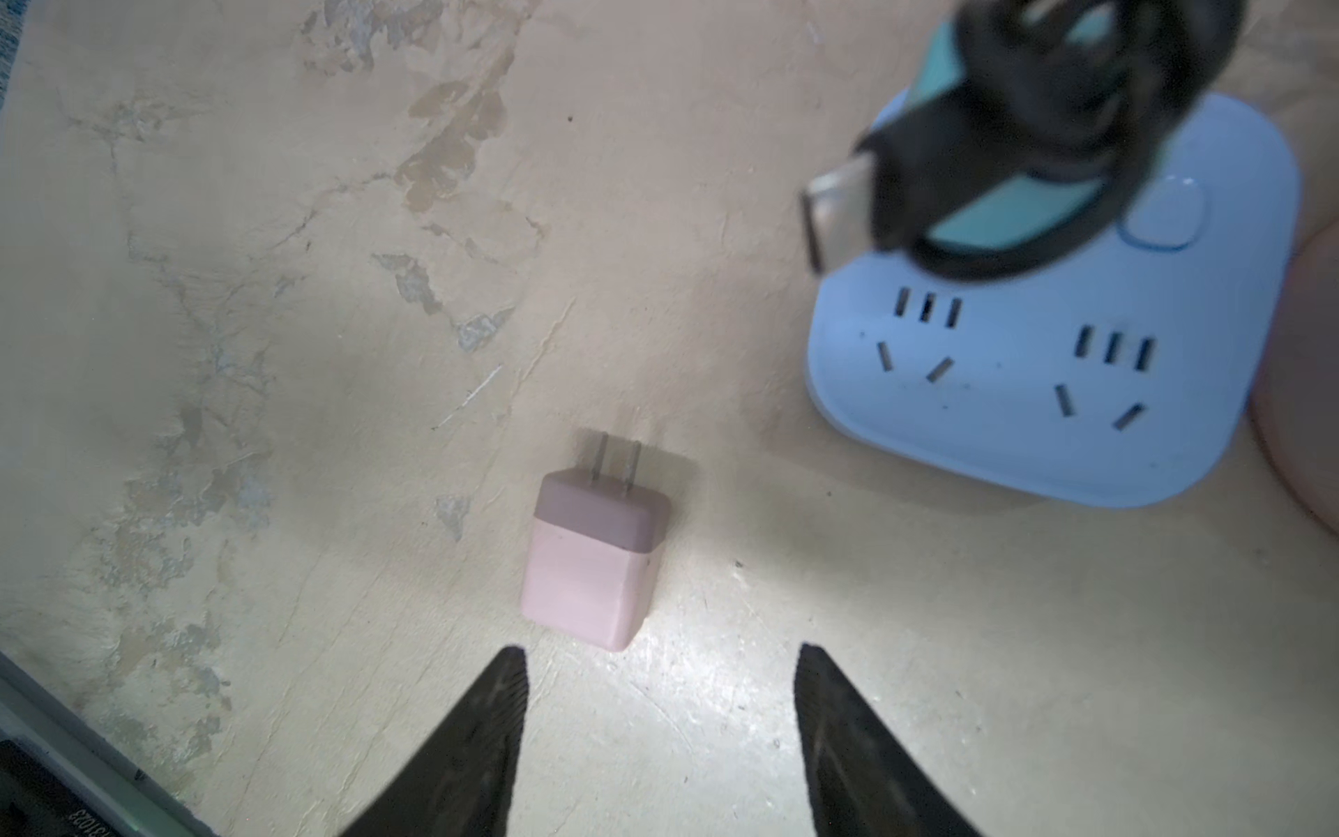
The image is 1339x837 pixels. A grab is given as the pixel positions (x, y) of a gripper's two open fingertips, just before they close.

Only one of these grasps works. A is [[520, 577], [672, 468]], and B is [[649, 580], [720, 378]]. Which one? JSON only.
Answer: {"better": "A", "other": "finger_hits_object"}

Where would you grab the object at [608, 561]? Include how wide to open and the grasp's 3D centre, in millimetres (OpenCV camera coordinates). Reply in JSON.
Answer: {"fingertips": [[529, 521], [690, 577]], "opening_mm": 63, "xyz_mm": [-20, 45, 168]}

